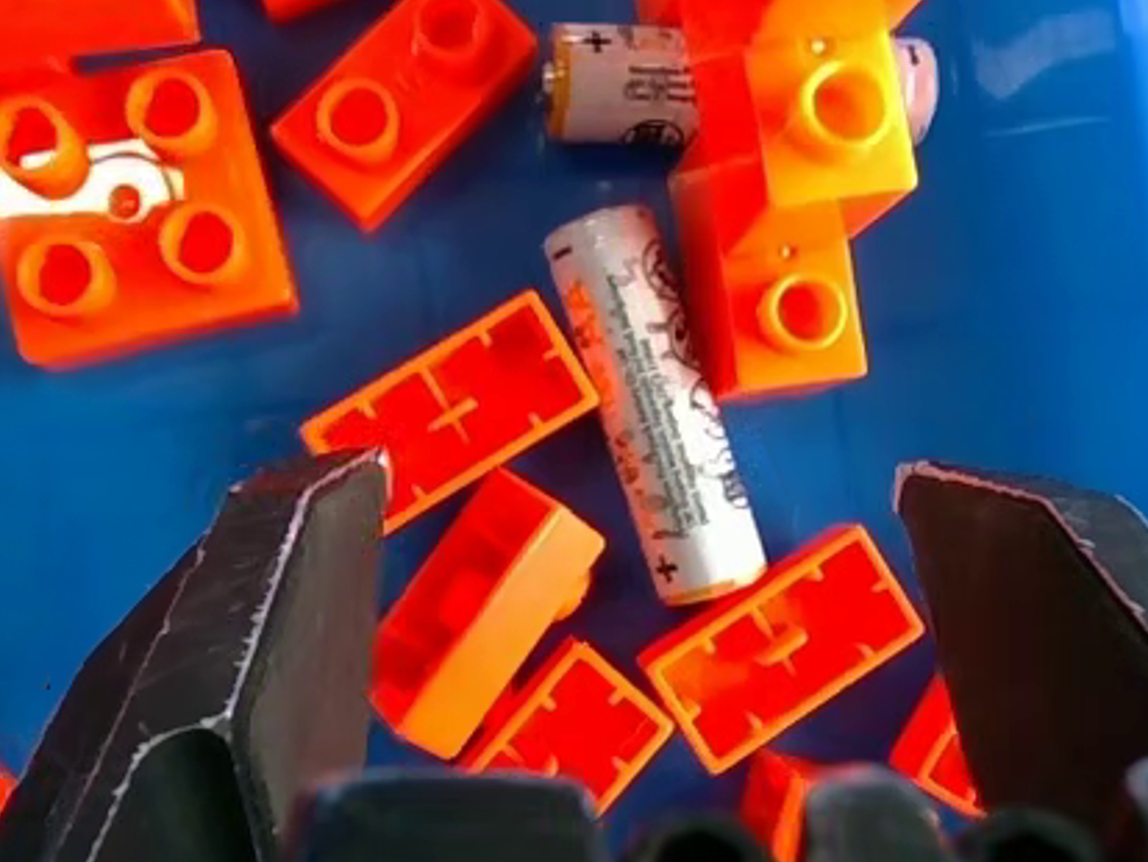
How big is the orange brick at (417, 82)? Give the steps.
True size ≈ 3.3 cm
Endpoints: (320, 181), (498, 2)
Size in pixels = √((498 − 320)² + (181 − 2)²) = 252 px
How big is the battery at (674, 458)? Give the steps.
True size ≈ 5.1 cm
Endpoints: (593, 216), (719, 593)
Size in pixels = √((719 − 593)² + (593 − 216)²) = 397 px
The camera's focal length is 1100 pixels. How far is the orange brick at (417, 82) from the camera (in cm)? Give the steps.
Depth = focal length × true size ÷ size in pixels = 1100 × 3.3 ÷ 252 = 14.4 cm
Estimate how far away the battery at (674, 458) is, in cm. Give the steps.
Depth = focal length × true size ÷ size in pixels = 1100 × 5.1 ÷ 397 = 14.1 cm
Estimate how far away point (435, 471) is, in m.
0.139
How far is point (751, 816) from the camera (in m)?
0.148
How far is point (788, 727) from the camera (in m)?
0.152
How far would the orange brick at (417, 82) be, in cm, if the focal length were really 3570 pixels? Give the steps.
Depth = focal length × true size ÷ size in pixels = 3570 × 3.3 ÷ 252 = 46.8 cm
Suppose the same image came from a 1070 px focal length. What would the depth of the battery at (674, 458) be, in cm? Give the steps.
Depth = focal length × true size ÷ size in pixels = 1070 × 5.1 ÷ 397 = 13.7 cm
